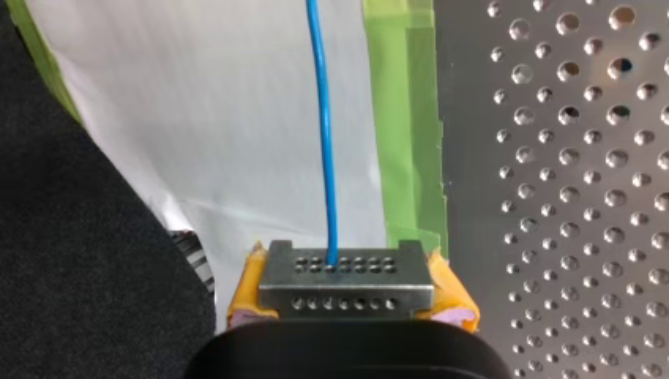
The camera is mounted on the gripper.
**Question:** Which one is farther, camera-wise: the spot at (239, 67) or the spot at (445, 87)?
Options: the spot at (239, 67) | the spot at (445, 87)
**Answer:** the spot at (239, 67)

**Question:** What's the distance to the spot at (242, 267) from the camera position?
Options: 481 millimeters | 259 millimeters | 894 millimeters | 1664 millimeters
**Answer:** 481 millimeters

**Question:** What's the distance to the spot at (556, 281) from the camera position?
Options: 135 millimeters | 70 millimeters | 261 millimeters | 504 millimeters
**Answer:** 261 millimeters

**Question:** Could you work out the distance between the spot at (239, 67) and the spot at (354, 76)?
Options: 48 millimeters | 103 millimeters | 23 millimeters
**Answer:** 103 millimeters

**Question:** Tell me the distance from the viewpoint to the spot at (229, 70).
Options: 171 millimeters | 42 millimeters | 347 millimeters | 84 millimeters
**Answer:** 347 millimeters

